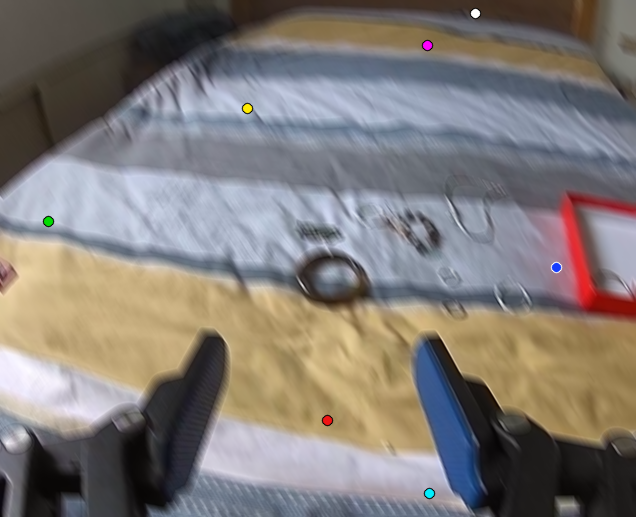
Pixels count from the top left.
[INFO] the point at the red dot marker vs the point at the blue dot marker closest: the point at the red dot marker
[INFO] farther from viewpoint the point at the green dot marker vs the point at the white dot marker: the point at the white dot marker
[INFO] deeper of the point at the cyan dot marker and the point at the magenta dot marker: the point at the magenta dot marker
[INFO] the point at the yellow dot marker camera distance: 848 mm
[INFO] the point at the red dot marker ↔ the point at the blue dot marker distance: 352 mm
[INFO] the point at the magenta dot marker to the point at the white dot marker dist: 538 mm
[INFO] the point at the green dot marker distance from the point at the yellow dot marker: 509 mm
